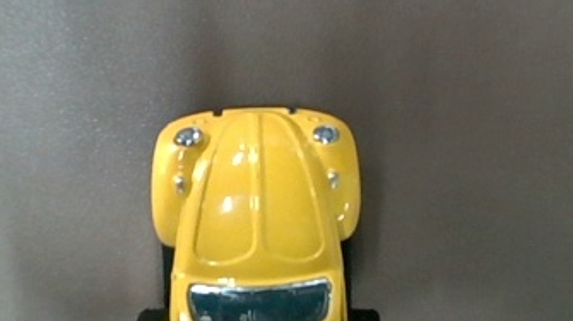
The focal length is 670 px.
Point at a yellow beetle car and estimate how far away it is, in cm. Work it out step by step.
Pixel: (254, 197)
Opposite edges: (170, 302), (346, 302)
Apparent size = 346 - 170 = 176 px
Real size: about 3.6 cm
Depth = focal length * real size / apparent size = 670 * 3.6 / 176 = 13.7 cm
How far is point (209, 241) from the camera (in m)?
0.136
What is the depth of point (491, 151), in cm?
17.0
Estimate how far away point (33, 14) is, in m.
0.154
